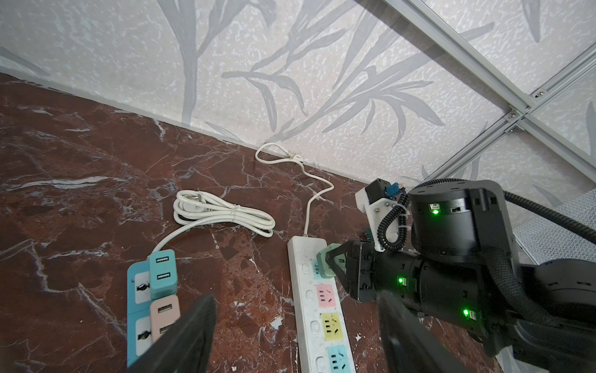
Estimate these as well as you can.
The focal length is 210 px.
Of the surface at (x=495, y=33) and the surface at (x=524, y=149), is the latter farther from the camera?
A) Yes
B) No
A) Yes
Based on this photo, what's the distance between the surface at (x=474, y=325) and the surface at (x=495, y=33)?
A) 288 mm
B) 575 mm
B) 575 mm
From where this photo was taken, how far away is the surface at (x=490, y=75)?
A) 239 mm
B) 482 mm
B) 482 mm
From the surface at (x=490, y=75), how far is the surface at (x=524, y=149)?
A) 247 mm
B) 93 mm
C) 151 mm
A) 247 mm
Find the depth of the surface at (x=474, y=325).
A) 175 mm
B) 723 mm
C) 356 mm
A) 175 mm
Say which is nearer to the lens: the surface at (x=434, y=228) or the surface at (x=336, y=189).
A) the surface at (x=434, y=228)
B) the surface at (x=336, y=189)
A) the surface at (x=434, y=228)
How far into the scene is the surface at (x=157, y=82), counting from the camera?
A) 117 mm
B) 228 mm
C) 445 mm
C) 445 mm
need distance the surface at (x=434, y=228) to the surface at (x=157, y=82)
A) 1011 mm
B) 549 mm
B) 549 mm
